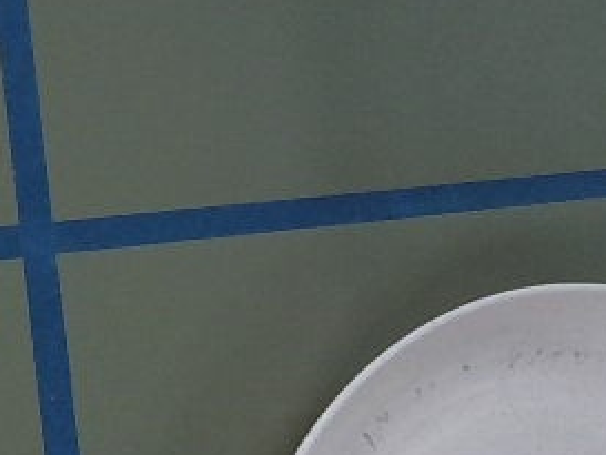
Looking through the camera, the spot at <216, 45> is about 333 mm away.
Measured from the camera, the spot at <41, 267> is 310 mm away.
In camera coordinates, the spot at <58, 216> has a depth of 313 mm.
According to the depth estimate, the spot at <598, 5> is 373 mm from the camera.
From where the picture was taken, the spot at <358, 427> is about 315 mm away.
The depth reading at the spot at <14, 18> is 317 mm.
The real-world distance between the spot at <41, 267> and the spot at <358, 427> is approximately 108 mm.
